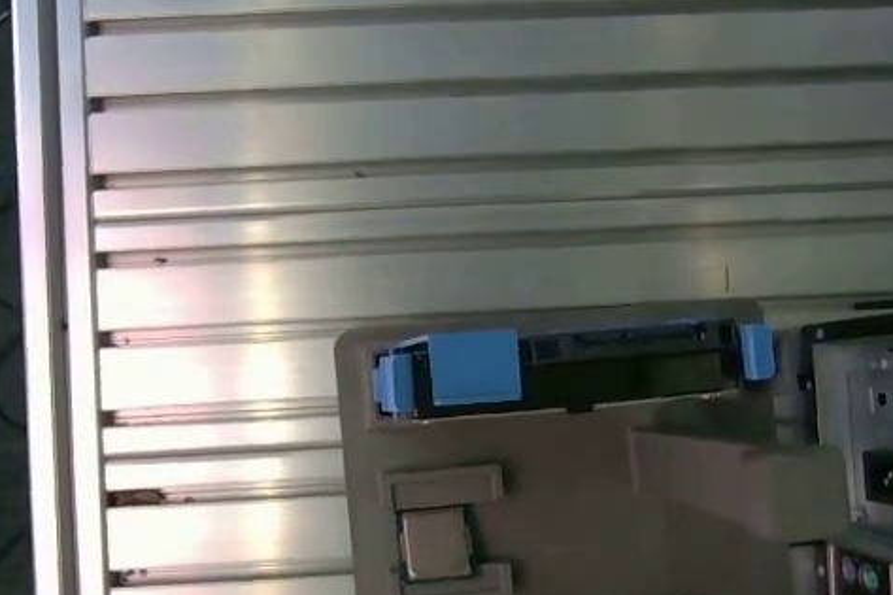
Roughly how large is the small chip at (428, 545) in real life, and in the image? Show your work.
Real size ≈ 3.3 cm
Opposite edges: (400, 548), (470, 542)
Size in pixels = sqrt((470 - 400)^2 + (548 - 542)^2) = 70 px
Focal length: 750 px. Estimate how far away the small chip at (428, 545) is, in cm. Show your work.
Depth = focal length * real size / size in pixels = 750 * 3.3 / 70 = 35.4 cm
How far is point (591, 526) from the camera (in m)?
0.37
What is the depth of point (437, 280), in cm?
37.9
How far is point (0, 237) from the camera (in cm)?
120.4
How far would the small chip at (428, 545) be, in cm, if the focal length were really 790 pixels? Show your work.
Depth = focal length * real size / size in pixels = 790 * 3.3 / 70 = 37.2 cm
